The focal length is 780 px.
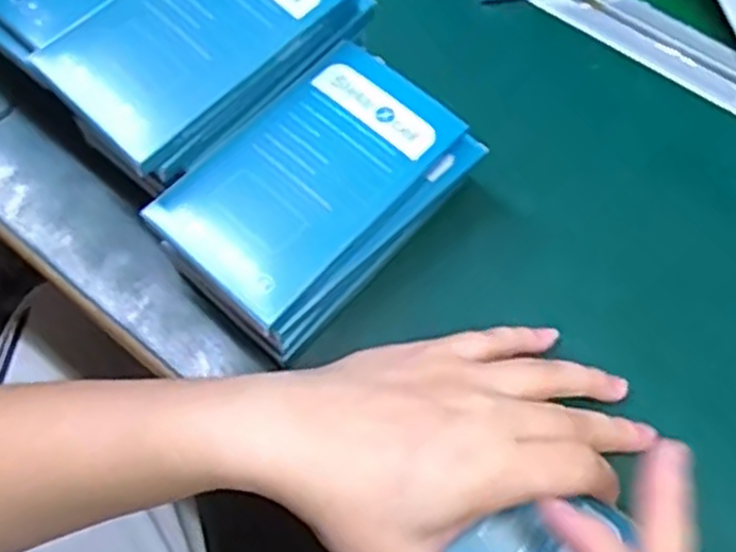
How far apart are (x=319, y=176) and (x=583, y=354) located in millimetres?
147

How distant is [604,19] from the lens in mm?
456

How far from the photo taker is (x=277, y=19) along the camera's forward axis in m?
0.339

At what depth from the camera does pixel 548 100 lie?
42.9 cm

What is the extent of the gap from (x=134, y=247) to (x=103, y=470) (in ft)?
0.379

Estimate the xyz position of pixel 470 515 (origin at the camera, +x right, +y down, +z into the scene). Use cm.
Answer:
(3.6, 8.6, 30.0)

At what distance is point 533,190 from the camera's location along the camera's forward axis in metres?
0.404

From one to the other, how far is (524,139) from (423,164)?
9.0 cm

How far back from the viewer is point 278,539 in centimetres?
90.1

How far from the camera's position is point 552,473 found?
12.10 inches

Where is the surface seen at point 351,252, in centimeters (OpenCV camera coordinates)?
(-0.8, -1.1, 33.7)

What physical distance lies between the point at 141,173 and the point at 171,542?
0.336 metres

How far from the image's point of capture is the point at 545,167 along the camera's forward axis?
1.344ft

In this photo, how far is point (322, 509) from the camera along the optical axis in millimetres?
296

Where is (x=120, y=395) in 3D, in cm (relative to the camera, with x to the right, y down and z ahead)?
(-10.2, 4.8, 32.1)

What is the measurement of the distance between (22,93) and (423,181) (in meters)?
0.234

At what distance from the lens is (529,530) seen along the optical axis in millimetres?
326

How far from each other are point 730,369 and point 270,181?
227mm
